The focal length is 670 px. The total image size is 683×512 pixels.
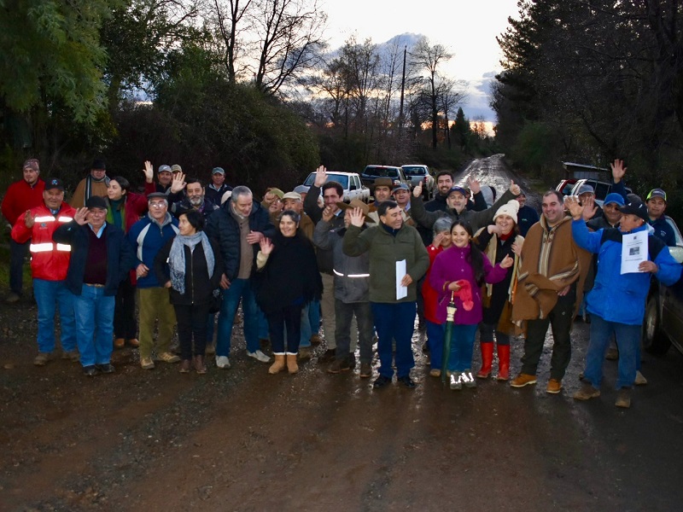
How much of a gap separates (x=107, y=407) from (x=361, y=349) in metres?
2.63

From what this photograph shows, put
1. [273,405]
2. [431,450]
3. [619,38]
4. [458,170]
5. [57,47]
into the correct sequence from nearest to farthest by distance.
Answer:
[431,450]
[273,405]
[57,47]
[619,38]
[458,170]

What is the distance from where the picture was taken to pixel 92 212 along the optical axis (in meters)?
6.94

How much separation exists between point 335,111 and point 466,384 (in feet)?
139

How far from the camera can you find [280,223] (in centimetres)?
714

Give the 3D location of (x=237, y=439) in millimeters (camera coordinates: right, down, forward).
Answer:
(-848, 1504, 5512)

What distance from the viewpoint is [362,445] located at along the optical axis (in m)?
5.45

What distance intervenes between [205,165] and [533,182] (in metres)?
39.3

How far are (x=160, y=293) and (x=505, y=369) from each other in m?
3.81

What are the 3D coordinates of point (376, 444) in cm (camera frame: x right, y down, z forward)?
(28, 153, 548)

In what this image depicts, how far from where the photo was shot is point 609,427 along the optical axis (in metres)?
5.92

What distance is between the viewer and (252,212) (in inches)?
292

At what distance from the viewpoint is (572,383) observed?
7.16 metres

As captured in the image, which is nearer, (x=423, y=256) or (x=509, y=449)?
(x=509, y=449)

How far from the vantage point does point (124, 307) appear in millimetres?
8086

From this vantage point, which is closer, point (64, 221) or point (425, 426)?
point (425, 426)

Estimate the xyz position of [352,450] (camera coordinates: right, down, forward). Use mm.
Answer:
(85, 1546, 5367)

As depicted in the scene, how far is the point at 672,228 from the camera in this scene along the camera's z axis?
26.8 ft

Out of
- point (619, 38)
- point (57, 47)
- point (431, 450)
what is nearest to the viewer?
point (431, 450)

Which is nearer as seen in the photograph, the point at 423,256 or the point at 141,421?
the point at 141,421

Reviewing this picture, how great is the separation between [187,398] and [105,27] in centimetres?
1488

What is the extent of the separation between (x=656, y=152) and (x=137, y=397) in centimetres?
1617

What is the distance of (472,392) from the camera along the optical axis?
269 inches
